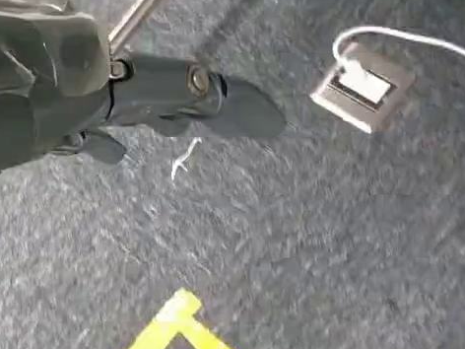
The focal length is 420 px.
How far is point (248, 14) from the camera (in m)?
0.37
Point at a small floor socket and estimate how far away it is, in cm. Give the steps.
Position in the image: (372, 96)
Endpoints: (344, 118), (381, 56)
Size in the image = √((381 − 344)² + (118 − 56)²) = 72 px
Physical size ≈ 5.6 cm
Depth = focal length × physical size ÷ size in the image = 420 × 5.6 ÷ 72 = 32.7 cm
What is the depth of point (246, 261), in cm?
36.1
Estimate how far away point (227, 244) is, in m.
0.36
